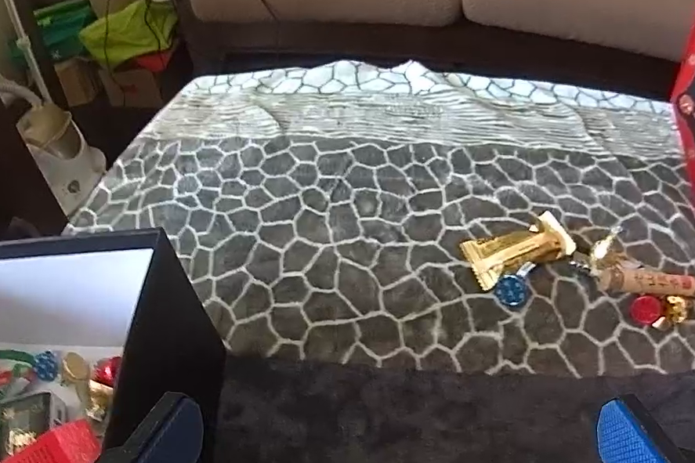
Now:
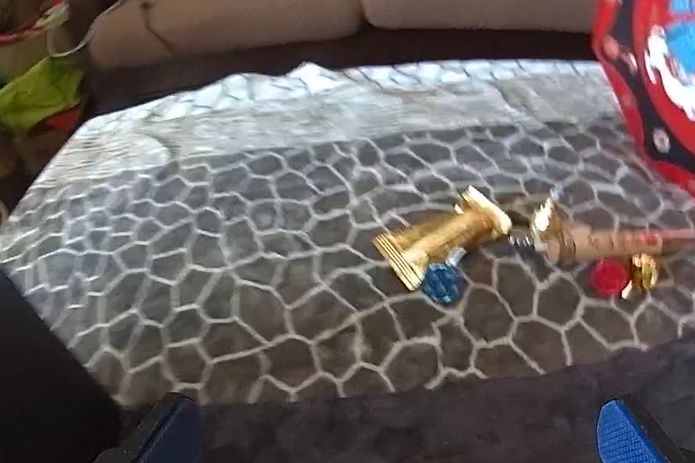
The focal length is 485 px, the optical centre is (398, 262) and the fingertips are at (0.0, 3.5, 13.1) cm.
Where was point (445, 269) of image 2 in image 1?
[516, 279]
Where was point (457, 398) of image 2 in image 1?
[509, 386]
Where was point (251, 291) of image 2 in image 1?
[351, 269]
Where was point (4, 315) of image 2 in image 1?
[162, 273]
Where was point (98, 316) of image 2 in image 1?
[208, 268]
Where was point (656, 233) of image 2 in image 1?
[692, 278]
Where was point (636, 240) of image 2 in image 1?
[674, 282]
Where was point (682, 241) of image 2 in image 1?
out of view
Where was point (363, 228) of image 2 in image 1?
[451, 229]
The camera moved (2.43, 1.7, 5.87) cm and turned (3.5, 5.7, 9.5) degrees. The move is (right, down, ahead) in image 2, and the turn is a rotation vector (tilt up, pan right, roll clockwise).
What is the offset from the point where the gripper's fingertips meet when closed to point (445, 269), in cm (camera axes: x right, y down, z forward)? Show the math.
In image 1: (516, 279)
Lens distortion: too large to triangulate
Depth ~ 27.7 cm
Right of the camera = (x - centre x) * depth / focal length = (445 - 398) * 27.7 / 485 = 2.7 cm
Down from the camera = (y - centre y) * depth / focal length = (269 - 262) * 27.7 / 485 = 0.4 cm
From the fingertips = (right, down, depth) - fingertips = (2.7, 0.4, 27.7) - (0.0, 3.5, 13.1) = (2.7, -3.1, 14.6) cm
Would closing now pinch that exact spot? no
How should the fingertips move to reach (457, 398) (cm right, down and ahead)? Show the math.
In image 1: (509, 386)
Lens distortion: too large to triangulate
Depth ~ 23.8 cm
Right of the camera ~ 3.0 cm
Down from the camera ~ 6.9 cm
From the fingertips = (right, down, depth) - fingertips = (3.0, 6.9, 23.8) - (0.0, 3.5, 13.1) = (3.0, 3.4, 10.7) cm
Would closing now pinch that exact spot? no
